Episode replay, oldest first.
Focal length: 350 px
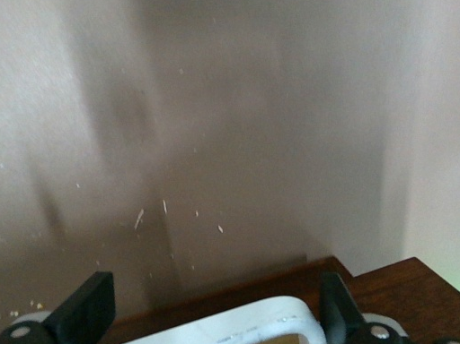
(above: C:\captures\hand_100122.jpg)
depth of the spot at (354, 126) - 279mm
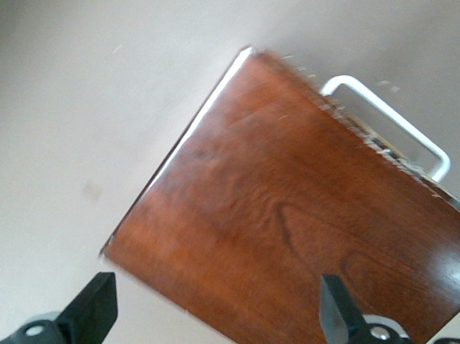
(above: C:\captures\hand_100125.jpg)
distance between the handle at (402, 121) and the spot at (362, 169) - 242mm
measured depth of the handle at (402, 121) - 518mm
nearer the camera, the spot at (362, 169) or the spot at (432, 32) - The spot at (362, 169)
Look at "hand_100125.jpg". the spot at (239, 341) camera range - 383mm
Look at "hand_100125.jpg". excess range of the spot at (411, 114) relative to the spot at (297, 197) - 177mm
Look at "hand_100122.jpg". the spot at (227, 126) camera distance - 250mm
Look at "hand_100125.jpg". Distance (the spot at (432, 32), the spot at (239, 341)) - 484mm
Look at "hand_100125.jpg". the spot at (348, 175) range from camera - 331mm
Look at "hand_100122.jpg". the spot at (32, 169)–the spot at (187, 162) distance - 102mm
